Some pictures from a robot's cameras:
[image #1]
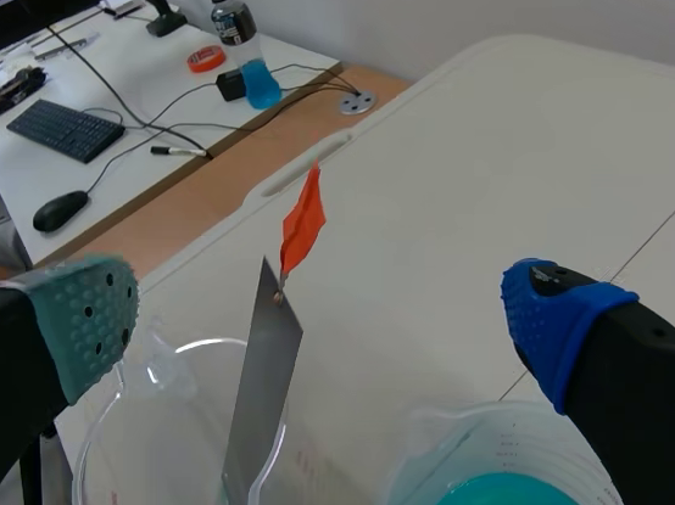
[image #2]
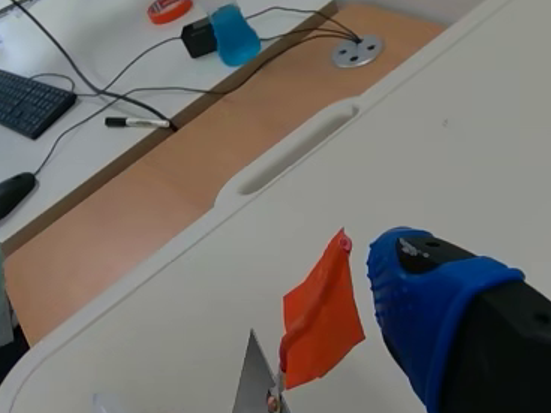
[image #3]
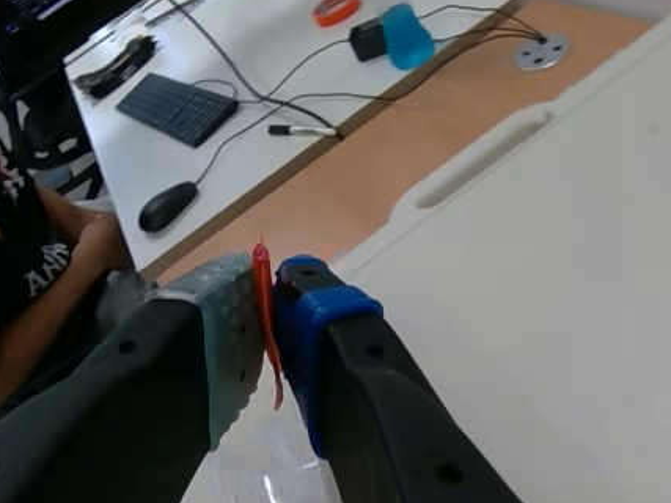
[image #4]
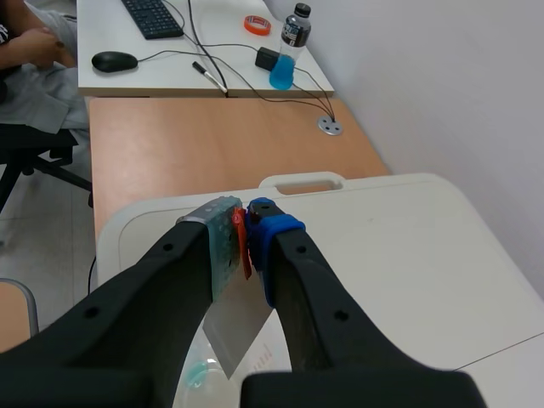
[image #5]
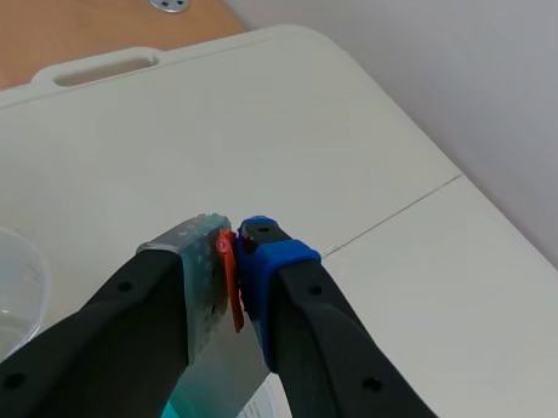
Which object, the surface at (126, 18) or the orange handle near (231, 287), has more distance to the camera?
Of the surface at (126, 18) and the orange handle near (231, 287), the camera is farther from the surface at (126, 18).
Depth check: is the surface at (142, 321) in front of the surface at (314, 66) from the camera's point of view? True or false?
True.
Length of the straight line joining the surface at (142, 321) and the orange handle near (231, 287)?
The estimated distance from the orange handle near (231, 287) to the surface at (142, 321) is 0.043 metres.
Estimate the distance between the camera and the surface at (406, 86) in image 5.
The surface at (406, 86) in image 5 has a depth from the camera of 0.684 metres.
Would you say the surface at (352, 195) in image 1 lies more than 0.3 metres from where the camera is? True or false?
True.
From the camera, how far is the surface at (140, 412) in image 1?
From the lens, the surface at (140, 412) in image 1 is about 0.232 metres away.
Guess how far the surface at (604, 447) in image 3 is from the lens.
Seen from the camera, the surface at (604, 447) in image 3 lies at a depth of 0.244 metres.
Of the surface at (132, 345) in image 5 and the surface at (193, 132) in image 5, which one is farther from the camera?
Between the surface at (193, 132) in image 5 and the surface at (132, 345) in image 5, the object deeper in the scene is the surface at (193, 132) in image 5.
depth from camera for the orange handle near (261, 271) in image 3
Looking through the camera, the orange handle near (261, 271) in image 3 is about 0.125 metres away.
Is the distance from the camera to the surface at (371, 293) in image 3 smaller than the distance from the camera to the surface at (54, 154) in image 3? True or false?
True.
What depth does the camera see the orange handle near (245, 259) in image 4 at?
The camera sees the orange handle near (245, 259) in image 4 at a depth of 0.126 metres.
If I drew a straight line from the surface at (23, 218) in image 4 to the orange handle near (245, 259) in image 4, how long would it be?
The straight-line distance between the surface at (23, 218) in image 4 and the orange handle near (245, 259) in image 4 is 1.475 metres.
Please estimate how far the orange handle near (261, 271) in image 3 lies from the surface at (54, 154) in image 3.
The vector from the orange handle near (261, 271) in image 3 to the surface at (54, 154) in image 3 has a length of 2.391 metres.
